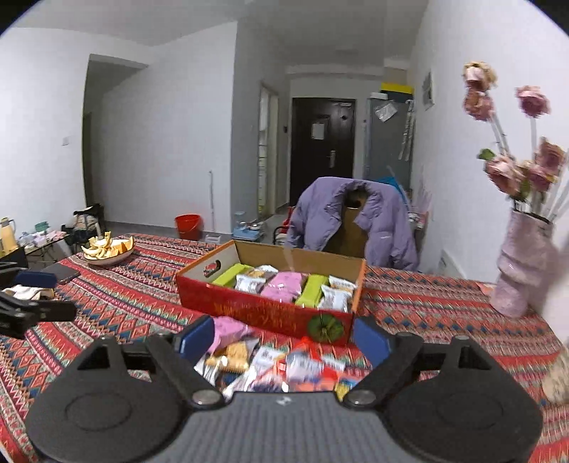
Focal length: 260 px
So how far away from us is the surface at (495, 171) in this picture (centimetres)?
The depth of the surface at (495, 171) is 33.1 centimetres.
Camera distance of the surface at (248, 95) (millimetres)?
The estimated depth of the surface at (248, 95) from the camera is 2817 millimetres.
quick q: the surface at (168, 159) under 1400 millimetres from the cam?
No
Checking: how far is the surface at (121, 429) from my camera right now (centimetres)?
From where the picture was taken, the surface at (121, 429) is about 3.8 centimetres away.
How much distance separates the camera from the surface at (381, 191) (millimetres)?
The distance from the camera to the surface at (381, 191) is 1172 millimetres.
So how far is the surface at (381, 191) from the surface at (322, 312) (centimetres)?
Measured point to point, the surface at (381, 191) and the surface at (322, 312) are 96.9 centimetres apart.
